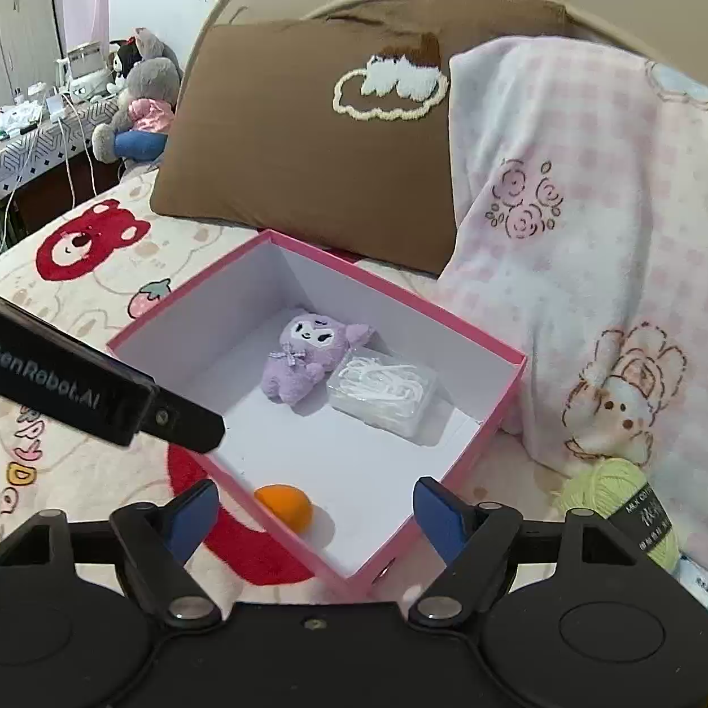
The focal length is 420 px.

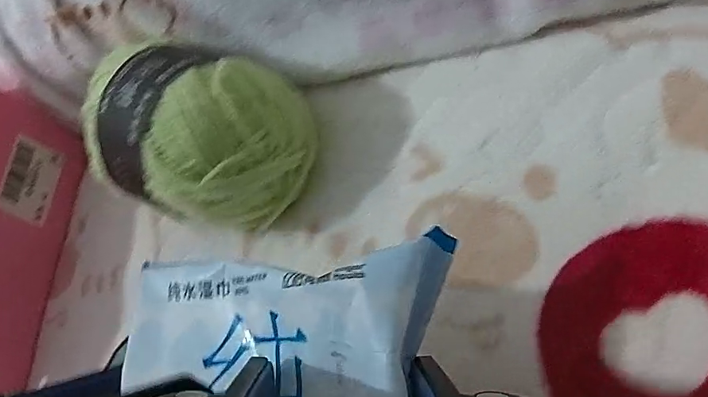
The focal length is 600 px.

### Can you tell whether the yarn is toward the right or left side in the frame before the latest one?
right

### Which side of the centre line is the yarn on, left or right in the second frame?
left

